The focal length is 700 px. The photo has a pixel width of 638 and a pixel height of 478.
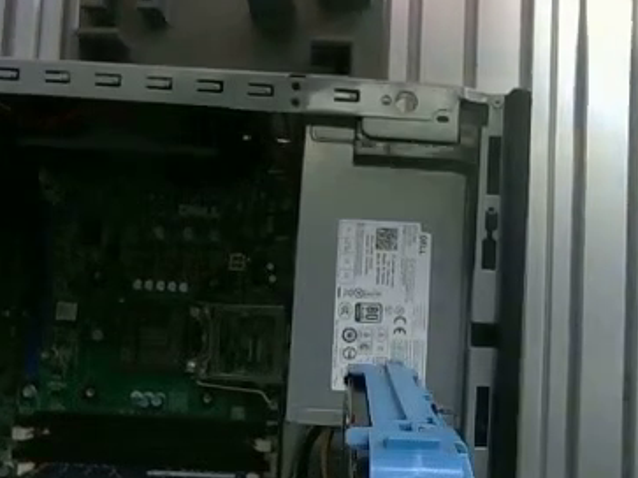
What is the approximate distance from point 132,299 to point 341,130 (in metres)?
0.207

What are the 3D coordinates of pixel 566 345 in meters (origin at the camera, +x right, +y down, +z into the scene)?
(0.172, 0.073, 0.472)

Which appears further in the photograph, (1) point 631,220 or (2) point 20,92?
(1) point 631,220

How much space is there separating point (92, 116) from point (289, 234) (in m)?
0.172

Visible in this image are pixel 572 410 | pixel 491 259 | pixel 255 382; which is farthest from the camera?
pixel 572 410

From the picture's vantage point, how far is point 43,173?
1.514 ft

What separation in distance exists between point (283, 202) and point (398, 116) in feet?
0.538

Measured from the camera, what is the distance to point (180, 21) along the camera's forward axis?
1.578 ft

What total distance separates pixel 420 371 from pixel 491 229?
0.071 metres

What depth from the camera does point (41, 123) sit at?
322 mm

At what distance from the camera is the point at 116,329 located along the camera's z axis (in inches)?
17.88

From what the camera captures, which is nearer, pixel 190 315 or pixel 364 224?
pixel 364 224

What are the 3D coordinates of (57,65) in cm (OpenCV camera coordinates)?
(-11.3, -7.5, 30.9)

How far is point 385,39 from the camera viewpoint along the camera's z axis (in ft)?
1.609

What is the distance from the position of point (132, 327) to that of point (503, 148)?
26.6 cm

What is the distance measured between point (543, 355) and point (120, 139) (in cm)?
31.4

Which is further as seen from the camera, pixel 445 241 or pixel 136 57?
pixel 136 57

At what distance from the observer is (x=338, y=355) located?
1.028 feet

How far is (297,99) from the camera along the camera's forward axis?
310 mm

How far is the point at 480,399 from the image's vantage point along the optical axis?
0.302 meters

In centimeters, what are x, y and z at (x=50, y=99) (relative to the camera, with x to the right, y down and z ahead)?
(-11.7, -6.1, 31.1)

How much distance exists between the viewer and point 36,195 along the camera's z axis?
17.70 inches

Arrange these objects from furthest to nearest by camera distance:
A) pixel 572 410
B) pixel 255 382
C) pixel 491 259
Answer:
pixel 572 410, pixel 255 382, pixel 491 259
